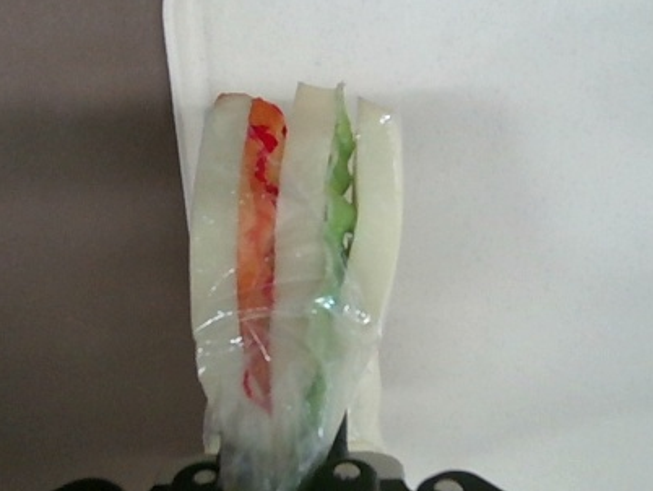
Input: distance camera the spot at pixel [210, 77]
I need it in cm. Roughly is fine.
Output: 22
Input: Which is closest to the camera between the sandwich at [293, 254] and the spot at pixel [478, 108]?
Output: sandwich at [293, 254]
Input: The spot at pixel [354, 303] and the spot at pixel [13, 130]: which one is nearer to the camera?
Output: spot at pixel [354, 303]
